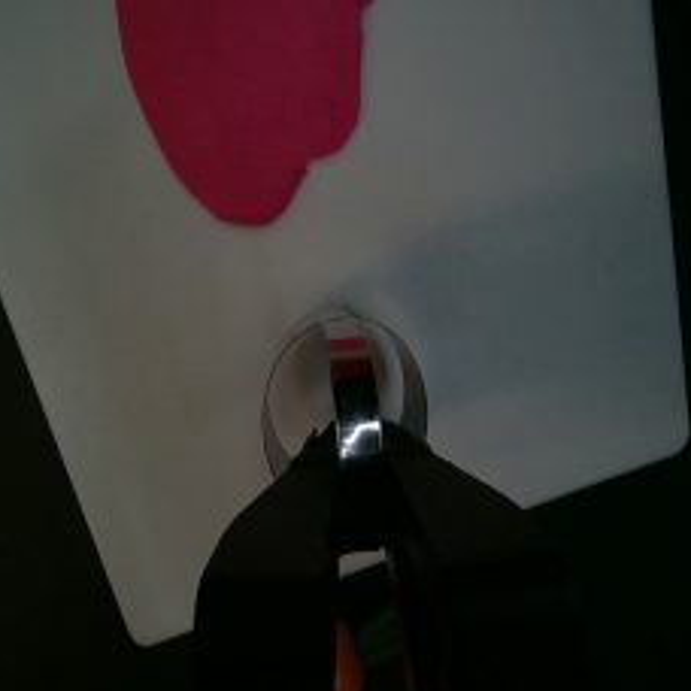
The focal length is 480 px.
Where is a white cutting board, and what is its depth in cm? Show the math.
Location: (495, 201)
Endpoints: (12, 325), (670, 266)
Apparent size = √((670 - 12)² + (325 - 266)²) = 661 px
True size ≈ 28.9 cm
Depth = focal length · true size / apparent size = 480 · 28.9 / 661 = 21.0 cm
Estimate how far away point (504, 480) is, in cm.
22.3
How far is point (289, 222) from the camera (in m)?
0.20
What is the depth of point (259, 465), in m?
0.22
